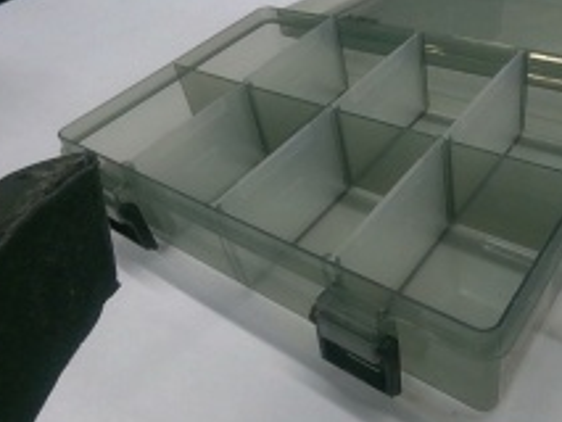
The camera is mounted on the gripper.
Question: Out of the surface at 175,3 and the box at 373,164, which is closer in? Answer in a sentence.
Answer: Between the surface at 175,3 and the box at 373,164, the one closer to the camera is the box at 373,164.

